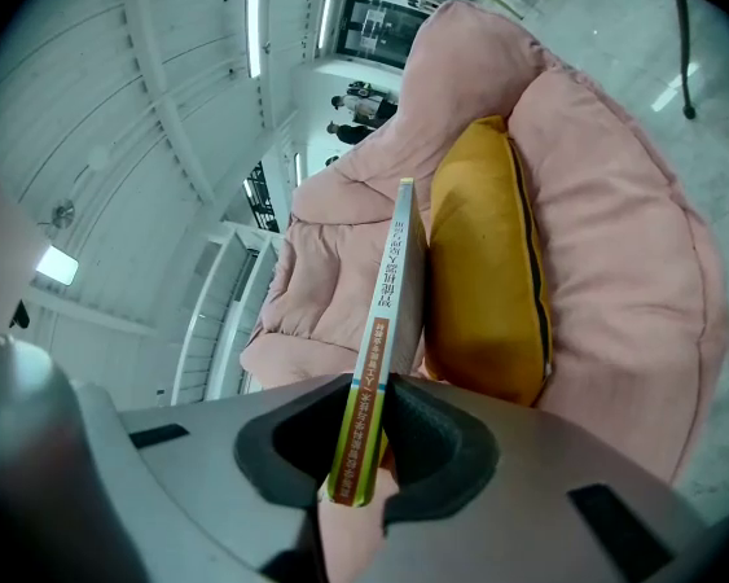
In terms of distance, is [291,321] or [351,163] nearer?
[351,163]

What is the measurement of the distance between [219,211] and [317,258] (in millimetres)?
2905

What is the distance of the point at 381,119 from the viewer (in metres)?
3.02

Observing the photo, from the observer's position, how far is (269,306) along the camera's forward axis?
55.4 centimetres

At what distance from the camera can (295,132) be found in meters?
3.84

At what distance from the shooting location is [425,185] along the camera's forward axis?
34.2cm

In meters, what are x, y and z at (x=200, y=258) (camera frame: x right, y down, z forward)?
(-2.471, -0.457, 2.434)

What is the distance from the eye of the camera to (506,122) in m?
0.17

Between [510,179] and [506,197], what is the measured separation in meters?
0.03

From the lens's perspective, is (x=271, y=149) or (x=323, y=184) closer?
(x=323, y=184)

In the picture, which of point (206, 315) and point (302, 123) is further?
point (302, 123)

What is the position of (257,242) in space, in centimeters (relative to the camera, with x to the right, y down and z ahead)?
(-127.6, -56.0, 211.8)

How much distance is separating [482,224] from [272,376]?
471 mm

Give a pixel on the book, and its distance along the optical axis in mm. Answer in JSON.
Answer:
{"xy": [389, 327], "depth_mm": 103}

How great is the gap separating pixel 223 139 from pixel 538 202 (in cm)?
374.2

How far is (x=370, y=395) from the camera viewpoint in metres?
0.09

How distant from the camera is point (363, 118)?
3301 millimetres

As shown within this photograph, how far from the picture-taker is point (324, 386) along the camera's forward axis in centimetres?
8.9
